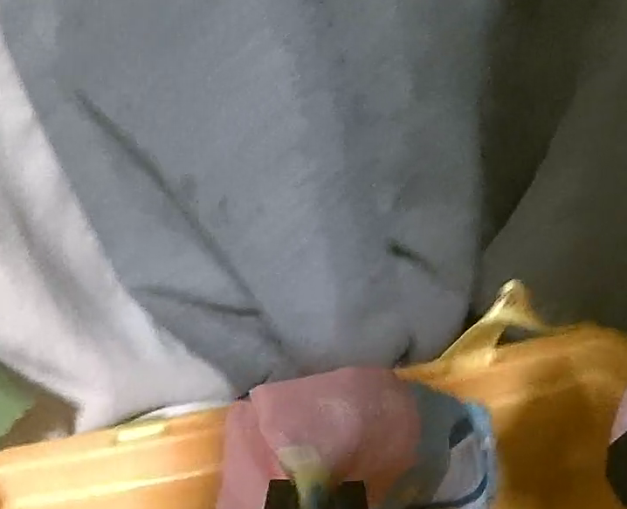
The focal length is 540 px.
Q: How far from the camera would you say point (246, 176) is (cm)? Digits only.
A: 21.0
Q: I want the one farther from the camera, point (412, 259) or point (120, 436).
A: point (412, 259)
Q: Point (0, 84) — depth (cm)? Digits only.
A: 23.5
